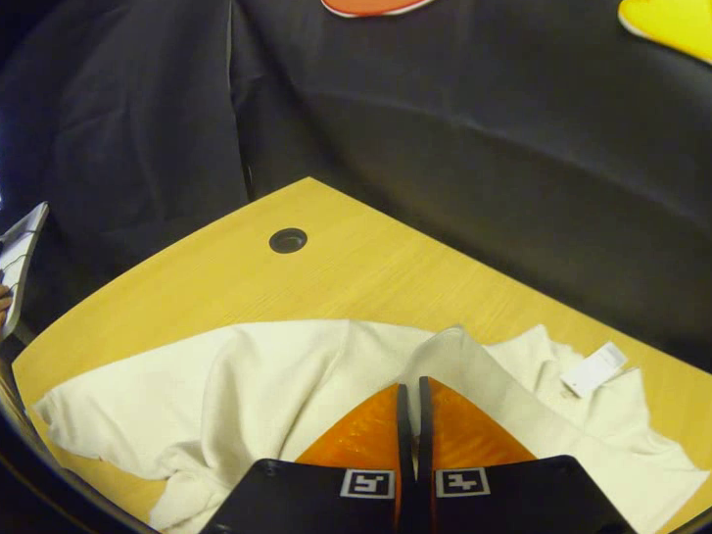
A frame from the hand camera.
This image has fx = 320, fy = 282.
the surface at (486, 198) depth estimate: 14 inches
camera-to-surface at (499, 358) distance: 11 inches
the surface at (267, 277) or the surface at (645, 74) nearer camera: The surface at (645, 74)
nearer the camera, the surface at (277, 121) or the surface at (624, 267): The surface at (624, 267)
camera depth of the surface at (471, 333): 13 inches
